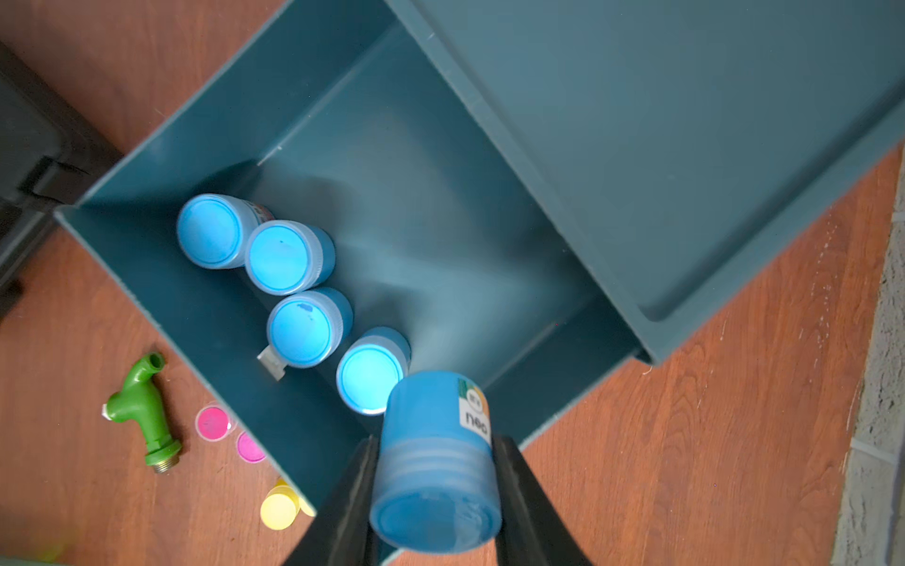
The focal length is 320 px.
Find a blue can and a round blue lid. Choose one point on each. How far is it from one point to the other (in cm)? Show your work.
Blue can: at (435, 508), depth ≈ 6.9 cm
Round blue lid: at (209, 230), depth ≈ 17.5 cm
Difference across the image ≈ 14.3 cm
Depth difference = 17.5 - 6.9 = 10.6 cm
Distance = sqrt(difference across the image^2 + depth difference^2) = sqrt(14.3^2 + 10.6^2) = 17.8 cm
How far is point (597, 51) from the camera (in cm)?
11.3
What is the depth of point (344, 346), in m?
0.22
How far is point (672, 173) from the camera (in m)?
0.12
